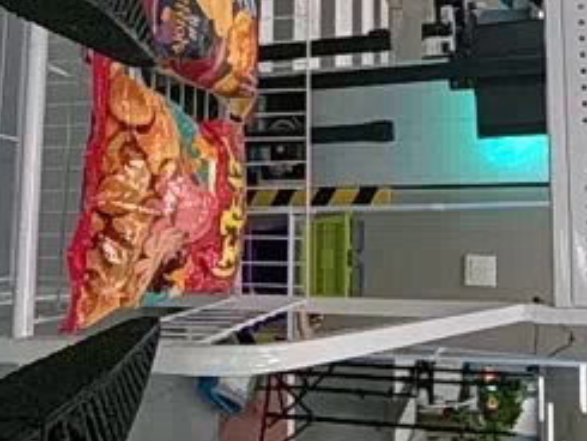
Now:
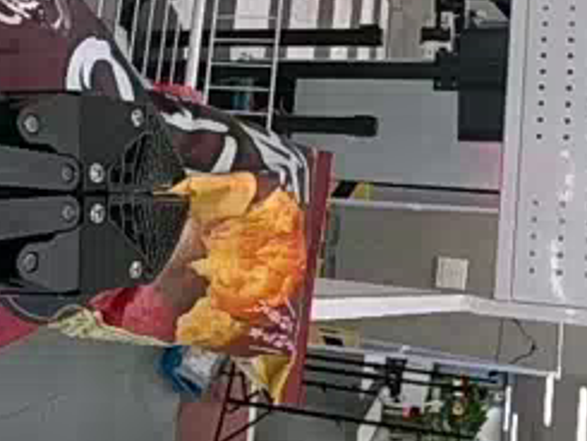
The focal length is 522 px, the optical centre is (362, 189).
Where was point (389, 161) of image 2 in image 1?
[408, 164]
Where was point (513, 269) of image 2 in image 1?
[572, 274]
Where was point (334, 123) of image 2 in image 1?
[351, 131]
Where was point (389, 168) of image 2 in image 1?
[408, 171]
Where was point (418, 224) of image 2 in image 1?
[442, 223]
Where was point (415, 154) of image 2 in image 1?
[433, 154]
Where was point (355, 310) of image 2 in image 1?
[425, 333]
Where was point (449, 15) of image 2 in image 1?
[448, 9]
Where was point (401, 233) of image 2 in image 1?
[426, 234]
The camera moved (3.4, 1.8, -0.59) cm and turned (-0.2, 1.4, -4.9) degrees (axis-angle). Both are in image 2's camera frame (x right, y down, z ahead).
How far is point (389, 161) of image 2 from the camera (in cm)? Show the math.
In image 1: (408, 164)
Lens distortion: small
With the camera's turn undone = (408, 164) rotated by (0.2, -1.4, 4.9) degrees = (397, 166)
Disparity in x = 397 - 389 = 8 px, too small to triangulate
Depth ≈ 224.2 cm
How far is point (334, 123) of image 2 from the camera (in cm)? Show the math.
In image 1: (351, 131)
Lens distortion: small
With the camera's turn undone = (351, 131) rotated by (0.2, -1.4, 4.9) degrees = (343, 128)
Disparity in x = 343 - 334 = 9 px, too small to triangulate
Depth ≈ 176.9 cm
